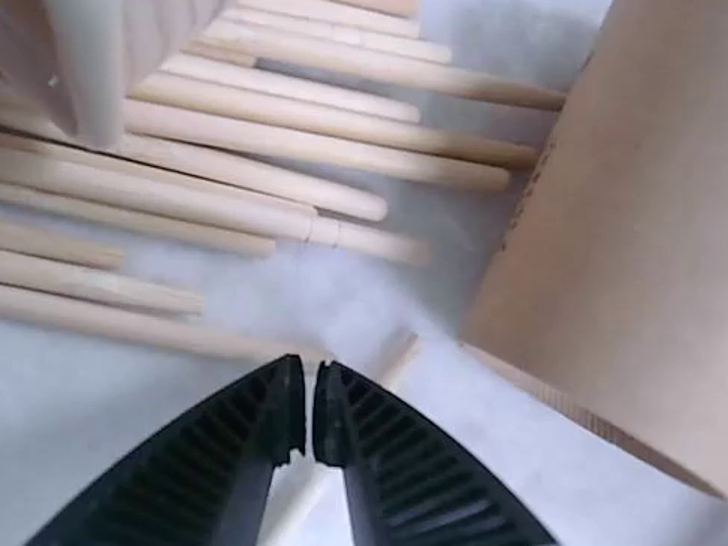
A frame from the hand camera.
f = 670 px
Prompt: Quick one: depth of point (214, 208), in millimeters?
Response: 131mm.

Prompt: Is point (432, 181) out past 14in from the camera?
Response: no

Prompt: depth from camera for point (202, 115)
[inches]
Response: That's 5.1in.

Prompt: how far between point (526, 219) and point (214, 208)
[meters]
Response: That's roughly 0.060m.

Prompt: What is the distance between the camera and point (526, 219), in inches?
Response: Roughly 4.9in.

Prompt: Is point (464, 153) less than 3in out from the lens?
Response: no

